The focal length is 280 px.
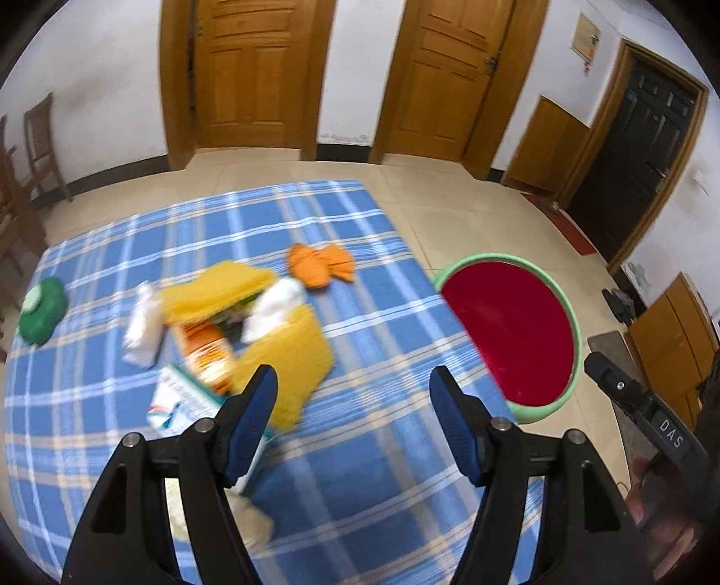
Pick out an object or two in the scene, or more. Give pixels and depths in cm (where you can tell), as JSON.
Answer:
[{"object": "white-green packet", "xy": [180, 401], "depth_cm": 14.7}, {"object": "blue checked cloth", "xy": [369, 455], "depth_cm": 17.6}, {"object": "orange wrapper", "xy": [321, 264], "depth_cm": 25.3}, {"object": "wooden cabinet", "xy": [675, 342]}, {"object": "orange packet", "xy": [206, 348], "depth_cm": 18.4}, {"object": "green lid", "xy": [42, 311]}]

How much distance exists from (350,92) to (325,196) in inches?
54.61

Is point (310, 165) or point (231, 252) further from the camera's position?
point (310, 165)

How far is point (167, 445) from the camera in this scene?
0.06 m

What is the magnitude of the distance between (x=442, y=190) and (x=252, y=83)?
144.6 cm

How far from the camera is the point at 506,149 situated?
67.39 inches

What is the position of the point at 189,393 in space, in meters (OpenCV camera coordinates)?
(-0.109, 0.062, 0.148)

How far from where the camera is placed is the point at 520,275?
375mm

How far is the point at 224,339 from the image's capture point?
0.642 feet

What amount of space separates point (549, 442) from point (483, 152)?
228.4cm

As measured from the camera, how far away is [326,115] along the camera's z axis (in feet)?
4.52

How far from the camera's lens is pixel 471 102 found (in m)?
1.61

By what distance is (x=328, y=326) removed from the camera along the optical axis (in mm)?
239

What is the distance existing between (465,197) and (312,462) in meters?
1.84

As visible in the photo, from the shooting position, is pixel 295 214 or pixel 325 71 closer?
pixel 295 214

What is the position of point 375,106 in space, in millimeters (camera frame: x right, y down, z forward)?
(110, -1152, 1382)

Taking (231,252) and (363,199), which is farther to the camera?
(363,199)

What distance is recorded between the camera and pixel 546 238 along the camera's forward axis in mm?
1581
